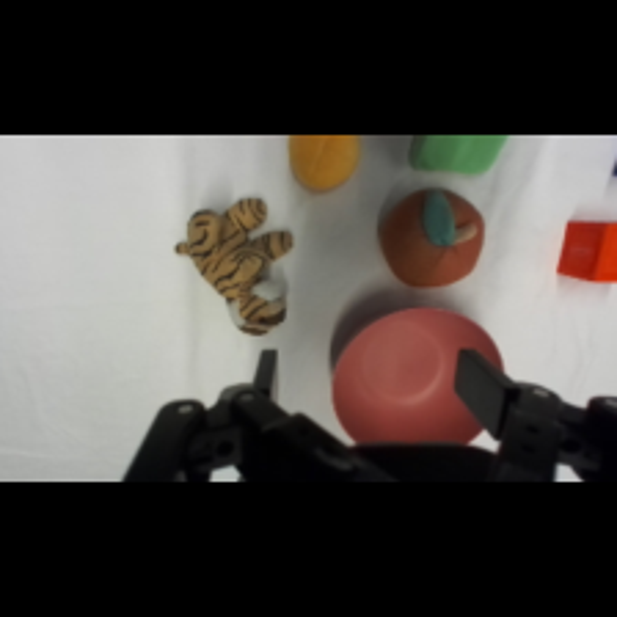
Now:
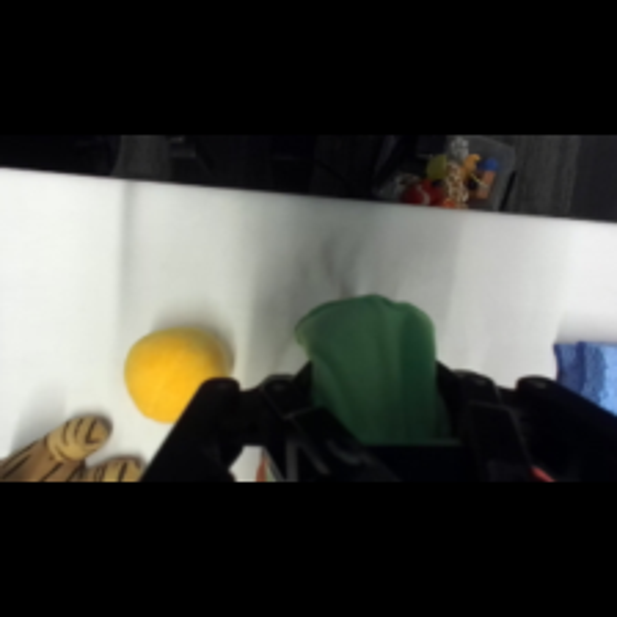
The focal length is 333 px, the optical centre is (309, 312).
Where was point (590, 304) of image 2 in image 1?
out of view
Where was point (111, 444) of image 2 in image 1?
[266, 223]
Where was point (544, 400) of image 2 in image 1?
on the gripper
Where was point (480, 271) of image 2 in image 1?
out of view
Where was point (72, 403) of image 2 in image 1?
[237, 191]
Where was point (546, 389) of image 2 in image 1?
on the gripper
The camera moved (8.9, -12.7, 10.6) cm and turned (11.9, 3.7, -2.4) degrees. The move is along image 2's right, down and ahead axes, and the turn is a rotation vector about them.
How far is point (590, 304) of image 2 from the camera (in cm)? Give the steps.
In image 1: out of view, so can't triangulate
Depth by eye ≈ 27.0 cm
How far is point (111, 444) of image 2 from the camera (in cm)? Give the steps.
In image 1: (266, 223)
Lens distortion: small
Corrected for the turn = (266, 223) rotated by (-11.9, -3.7, 2.4) degrees = (248, 292)
Parallax in y = 292 - 444 = -152 px
Pixels from centre = 292 - 312 = -20 px
Depth = (focal length * move down - pixels from centre * move ahead) / parallax = (333 * (-12.7) - (-20) * 10.6) / (-152) = (-4229.1 - (-212)) / (-152) = -4017.1 / (-152) = 26.4 cm
